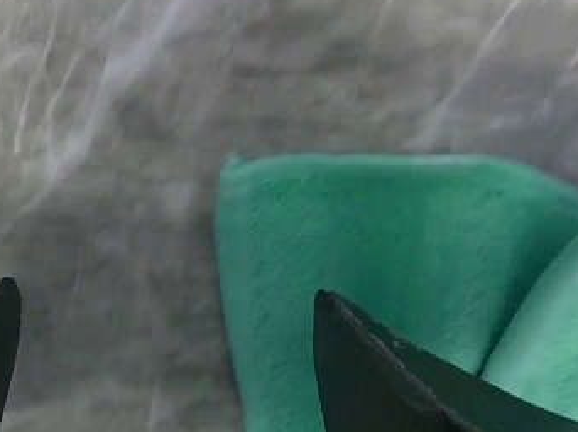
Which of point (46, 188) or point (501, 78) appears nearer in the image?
point (46, 188)

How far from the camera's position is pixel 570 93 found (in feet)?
0.604

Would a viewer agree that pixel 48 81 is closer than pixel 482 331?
Yes

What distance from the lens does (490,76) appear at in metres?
0.175

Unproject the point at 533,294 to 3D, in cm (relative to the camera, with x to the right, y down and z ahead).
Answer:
(5.8, 1.9, 16.8)

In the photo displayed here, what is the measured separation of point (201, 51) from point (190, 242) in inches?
1.76

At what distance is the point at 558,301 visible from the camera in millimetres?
165

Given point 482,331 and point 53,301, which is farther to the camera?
point 482,331

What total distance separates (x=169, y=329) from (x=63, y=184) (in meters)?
0.045

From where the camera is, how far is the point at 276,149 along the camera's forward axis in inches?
6.29

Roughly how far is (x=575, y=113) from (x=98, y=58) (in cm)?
12.5

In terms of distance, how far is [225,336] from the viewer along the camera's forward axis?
168 millimetres

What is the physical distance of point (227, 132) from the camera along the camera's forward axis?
6.08 inches

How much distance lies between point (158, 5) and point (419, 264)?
0.290ft

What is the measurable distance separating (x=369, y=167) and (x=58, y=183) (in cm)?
7.5

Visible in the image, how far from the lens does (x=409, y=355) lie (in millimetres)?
107

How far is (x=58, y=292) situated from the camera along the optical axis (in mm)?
150

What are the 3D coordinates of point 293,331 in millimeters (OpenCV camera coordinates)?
(1, 30, 171)

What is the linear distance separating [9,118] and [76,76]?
0.017 m

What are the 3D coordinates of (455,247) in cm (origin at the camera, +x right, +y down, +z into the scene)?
(4.0, 0.8, 17.1)

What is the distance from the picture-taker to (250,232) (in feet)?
0.530
